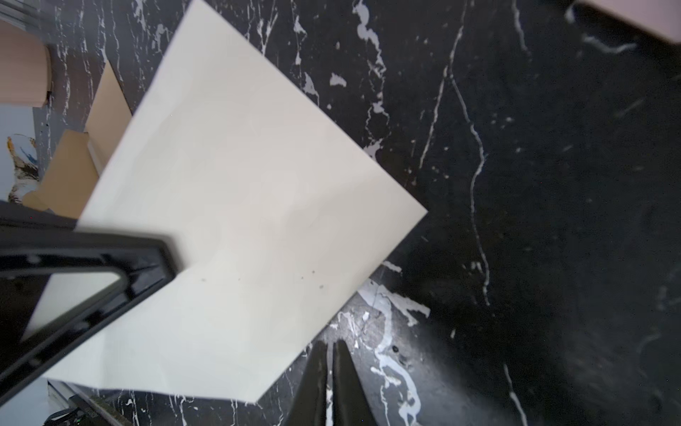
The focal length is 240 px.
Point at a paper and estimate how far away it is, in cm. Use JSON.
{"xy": [235, 172], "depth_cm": 8.6}
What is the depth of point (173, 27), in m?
0.21
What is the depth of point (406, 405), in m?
0.12
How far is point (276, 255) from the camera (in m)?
0.10
